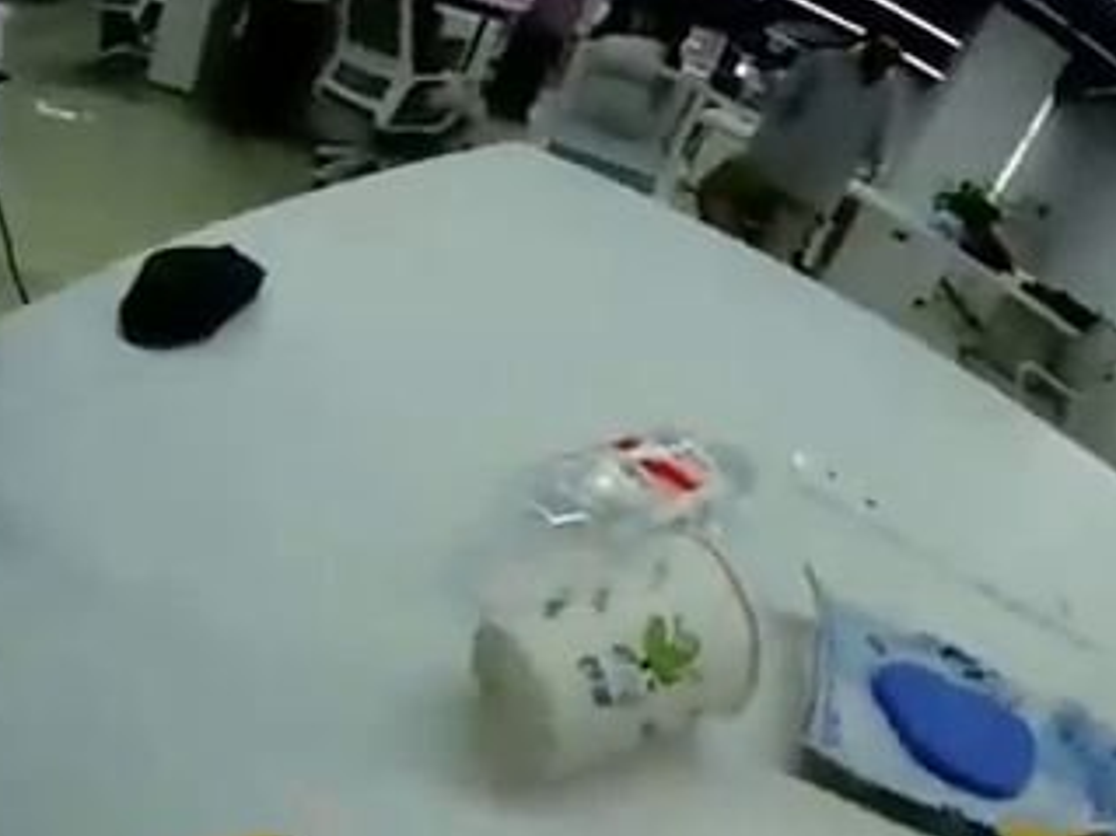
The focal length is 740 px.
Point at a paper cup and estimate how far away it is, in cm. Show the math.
Location: (624, 652)
Edge pixels: (589, 577), (648, 738)
Span in pixels = sqrt((648 - 589)^2 + (738 - 577)^2) = 171 px
Actual span ≈ 5.6 cm
Depth = focal length * actual span / span in pixels = 740 * 5.6 / 171 = 24.2 cm
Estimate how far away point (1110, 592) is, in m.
0.611
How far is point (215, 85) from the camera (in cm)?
276.6
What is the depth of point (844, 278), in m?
3.023
